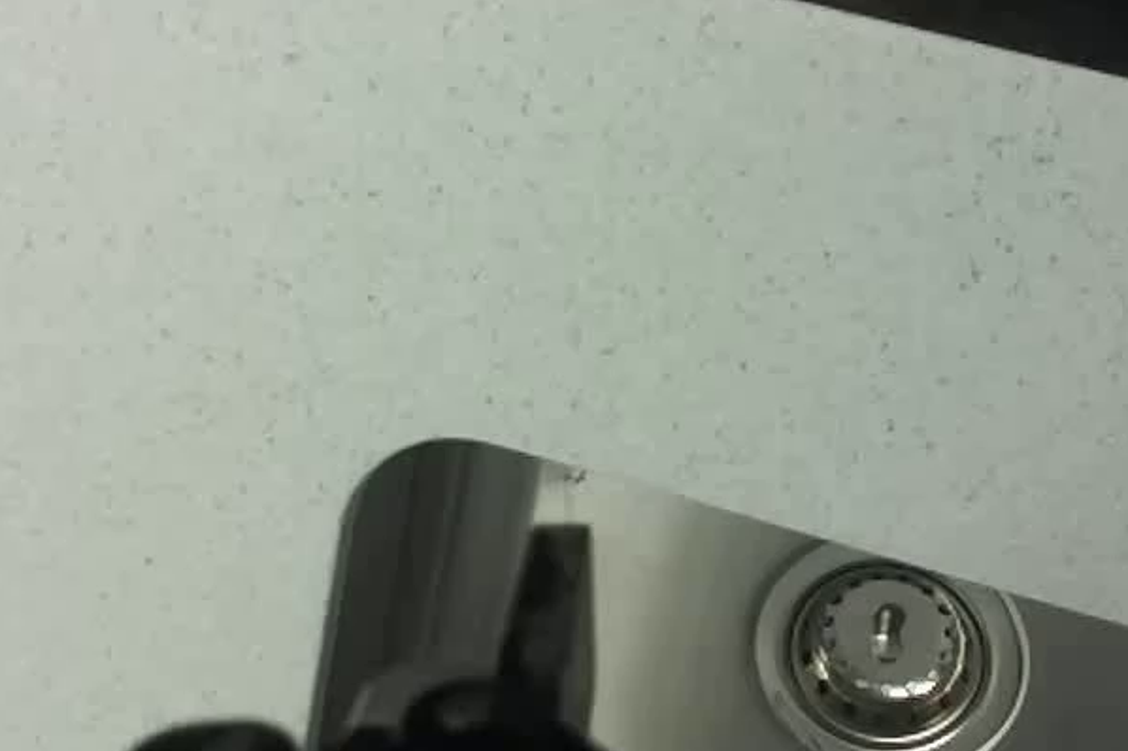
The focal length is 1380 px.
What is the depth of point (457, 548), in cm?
59.4
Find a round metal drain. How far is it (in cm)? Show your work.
Location: (889, 655)
Edges: (758, 634), (1015, 707)
Size in pixels = sqrt((1015 - 758)^2 + (707 - 634)^2) = 267 px
Physical size: about 11.6 cm
Distance from the camera = focal length * physical size / size in pixels = 1380 * 11.6 / 267 = 60.0 cm
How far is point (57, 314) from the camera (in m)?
0.46
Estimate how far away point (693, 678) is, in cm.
62.3
